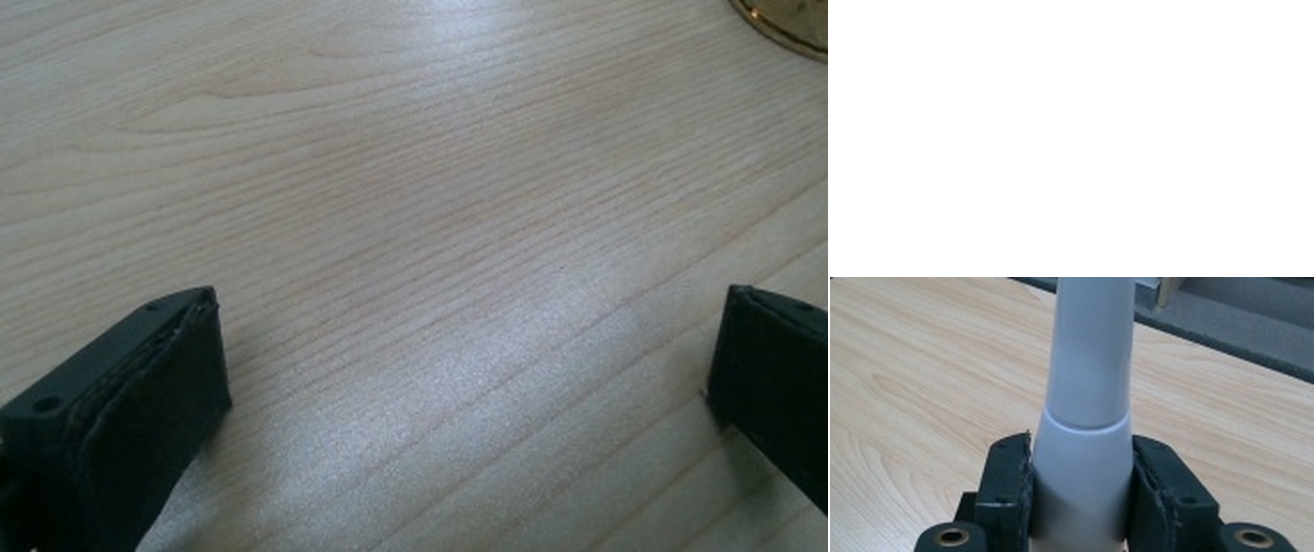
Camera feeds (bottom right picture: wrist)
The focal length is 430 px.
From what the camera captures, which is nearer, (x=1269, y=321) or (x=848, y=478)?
(x=848, y=478)

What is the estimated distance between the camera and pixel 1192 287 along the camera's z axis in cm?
153.5

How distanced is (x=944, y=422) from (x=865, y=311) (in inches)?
7.05

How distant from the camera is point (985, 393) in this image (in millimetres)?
334

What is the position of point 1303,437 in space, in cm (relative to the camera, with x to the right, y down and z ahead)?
(16.3, 1.7, 31.2)

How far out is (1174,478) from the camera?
0.274 ft

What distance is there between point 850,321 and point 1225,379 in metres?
0.343

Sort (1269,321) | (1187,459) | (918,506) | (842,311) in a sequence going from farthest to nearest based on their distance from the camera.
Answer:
(1269,321) → (842,311) → (1187,459) → (918,506)

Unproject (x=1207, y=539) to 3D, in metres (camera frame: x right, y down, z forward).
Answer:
(0.024, 0.022, 0.075)

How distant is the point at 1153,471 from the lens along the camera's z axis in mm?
88

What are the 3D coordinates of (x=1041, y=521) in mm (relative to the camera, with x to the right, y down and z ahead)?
(-7, 24, 91)

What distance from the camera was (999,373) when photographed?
0.350 metres

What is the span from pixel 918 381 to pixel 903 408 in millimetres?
32

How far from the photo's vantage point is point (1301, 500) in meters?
0.276

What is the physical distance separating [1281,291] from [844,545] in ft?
5.294

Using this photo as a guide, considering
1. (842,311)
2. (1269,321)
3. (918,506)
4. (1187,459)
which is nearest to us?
(918,506)

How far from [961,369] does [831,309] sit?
17.3 cm

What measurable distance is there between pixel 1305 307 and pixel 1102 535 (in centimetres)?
160.4

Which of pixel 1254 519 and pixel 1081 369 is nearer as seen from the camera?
pixel 1081 369

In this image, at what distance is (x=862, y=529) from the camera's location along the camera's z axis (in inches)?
9.84

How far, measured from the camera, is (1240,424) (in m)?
0.319

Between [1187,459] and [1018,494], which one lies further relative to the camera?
[1187,459]

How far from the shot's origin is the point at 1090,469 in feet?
0.279
